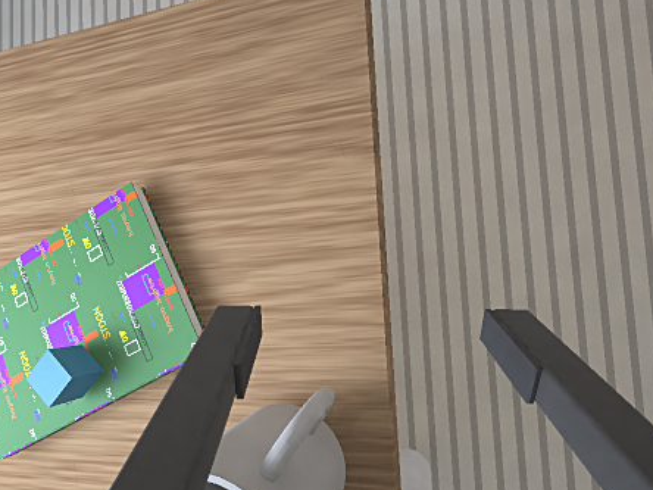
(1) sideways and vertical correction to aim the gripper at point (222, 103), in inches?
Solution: 3.6 in to the left / 3.0 in up
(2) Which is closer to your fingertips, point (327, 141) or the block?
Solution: Point (327, 141)
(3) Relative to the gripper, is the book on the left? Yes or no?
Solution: Yes
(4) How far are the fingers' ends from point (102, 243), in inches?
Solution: 9.9 in
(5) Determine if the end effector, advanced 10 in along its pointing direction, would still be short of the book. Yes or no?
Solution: No
